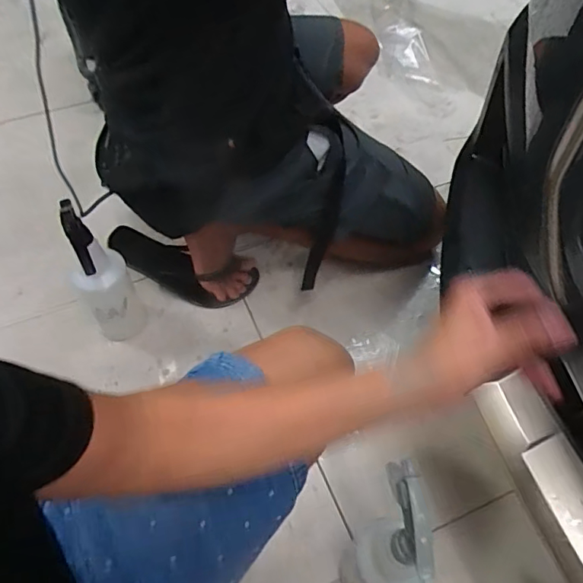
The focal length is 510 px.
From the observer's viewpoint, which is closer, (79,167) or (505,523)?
(505,523)

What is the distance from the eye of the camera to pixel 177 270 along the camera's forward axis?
959 mm

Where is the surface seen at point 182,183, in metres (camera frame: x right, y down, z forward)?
(-0.153, -0.151, 0.710)

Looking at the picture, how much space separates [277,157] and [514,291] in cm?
45.3

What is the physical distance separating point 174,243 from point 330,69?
0.467m

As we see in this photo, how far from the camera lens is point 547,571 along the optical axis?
701 mm

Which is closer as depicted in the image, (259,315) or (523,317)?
(523,317)

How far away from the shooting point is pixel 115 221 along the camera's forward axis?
0.964 metres

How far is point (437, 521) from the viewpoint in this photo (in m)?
0.769

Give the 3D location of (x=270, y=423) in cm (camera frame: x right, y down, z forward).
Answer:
(-1.6, 9.9, 37.8)

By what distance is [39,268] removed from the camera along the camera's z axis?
1091mm

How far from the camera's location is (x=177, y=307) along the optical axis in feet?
3.147

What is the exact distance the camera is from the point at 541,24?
1.700ft

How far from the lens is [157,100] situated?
676 millimetres

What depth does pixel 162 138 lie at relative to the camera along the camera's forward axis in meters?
0.715

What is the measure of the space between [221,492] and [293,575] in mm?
338

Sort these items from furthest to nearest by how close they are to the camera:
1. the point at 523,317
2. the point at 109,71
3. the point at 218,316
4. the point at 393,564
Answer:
the point at 218,316 > the point at 109,71 > the point at 393,564 > the point at 523,317

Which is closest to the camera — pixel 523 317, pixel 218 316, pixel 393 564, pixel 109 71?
pixel 523 317

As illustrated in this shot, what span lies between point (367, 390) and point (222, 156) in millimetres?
458

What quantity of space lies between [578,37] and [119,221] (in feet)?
2.557

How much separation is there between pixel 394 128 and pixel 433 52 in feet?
1.140

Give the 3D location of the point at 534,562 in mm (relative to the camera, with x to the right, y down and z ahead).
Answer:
(342, 380, 711)

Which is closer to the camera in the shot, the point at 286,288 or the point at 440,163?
the point at 286,288
